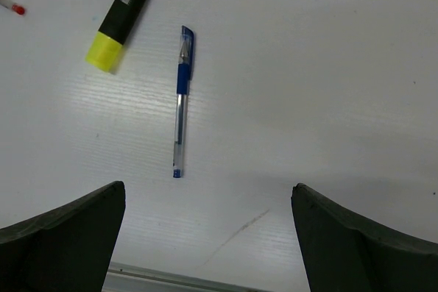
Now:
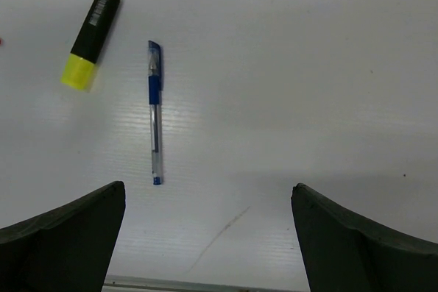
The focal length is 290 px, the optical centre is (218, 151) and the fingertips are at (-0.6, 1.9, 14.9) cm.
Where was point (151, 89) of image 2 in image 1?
[180, 78]
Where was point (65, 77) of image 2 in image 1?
[90, 56]
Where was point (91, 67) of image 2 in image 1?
[119, 48]
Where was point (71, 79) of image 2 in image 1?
[97, 59]
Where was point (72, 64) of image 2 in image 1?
[99, 43]
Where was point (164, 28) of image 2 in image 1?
[198, 14]
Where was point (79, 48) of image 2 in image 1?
[108, 26]
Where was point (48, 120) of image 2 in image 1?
[70, 100]
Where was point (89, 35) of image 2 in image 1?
[119, 14]
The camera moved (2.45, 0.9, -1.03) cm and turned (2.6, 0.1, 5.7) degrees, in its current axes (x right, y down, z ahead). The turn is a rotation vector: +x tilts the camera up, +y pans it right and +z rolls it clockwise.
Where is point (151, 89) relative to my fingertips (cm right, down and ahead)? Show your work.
Same point in image 1: (180, 78)
Lens distortion: small
Without the rotation = (180, 78) rotated by (-2.6, -0.1, -5.7) degrees = (174, 96)
Shift in x = 174 − 151 = 23 px
Pixels from centre = 174 − 218 = -44 px
Depth = (focal length × move right − pixels from centre × move ahead) ÷ shift = (290 × 2.45 − (-44) × (-1.03)) ÷ 23 = (710.5 − 45.32) ÷ 23 = 665.18 ÷ 23 = 28.9 cm
Right of the camera = (x − centre x) × depth ÷ focal length = (151 − 218) × 28.9 ÷ 290 = -6.7 cm
Down from the camera = (y − centre y) × depth ÷ focal length = (89 − 151) × 28.9 ÷ 290 = -6.2 cm
Offset = (right, down, depth) − fingertips = (-6.7, -6.2, 28.9) − (-0.6, 1.9, 14.9) = (-6.1, -8.1, 14.0) cm
Between the fingers? no
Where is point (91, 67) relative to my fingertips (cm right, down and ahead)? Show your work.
Same point in image 1: (119, 48)
Lens distortion: small
Without the rotation = (119, 48) rotated by (-2.6, -0.1, -5.7) degrees = (111, 73)
Shift in x = 111 − 91 = 20 px
Pixels from centre = 111 − 218 = -107 px
Depth = (focal length × move right − pixels from centre × move ahead) ÷ shift = (290 × 2.45 − (-107) × (-1.03)) ÷ 20 = (710.5 − 110.21) ÷ 20 = 600.29 ÷ 20 = 30.0 cm
Right of the camera ≈ -13.3 cm
Down from the camera ≈ -8.8 cm
Offset = (right, down, depth) − fingertips = (-13.3, -8.8, 30.0) − (-0.6, 1.9, 14.9) = (-12.7, -10.7, 15.1) cm
Between the fingers? no
